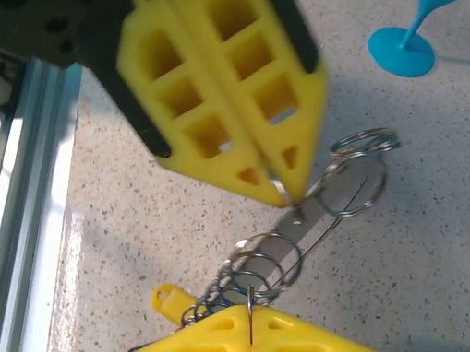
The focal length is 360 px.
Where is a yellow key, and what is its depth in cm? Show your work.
Pixel: (167, 299)
Edges: (154, 290), (184, 310)
Size in the image = sqrt((184 - 154)^2 + (310 - 290)^2) = 36 px
Actual size ≈ 2.7 cm
Distance from the camera = focal length * actual size / size in the image = 360 * 2.7 / 36 = 27.0 cm
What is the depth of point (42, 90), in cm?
34.5
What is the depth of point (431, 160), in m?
0.33
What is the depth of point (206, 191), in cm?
30.3
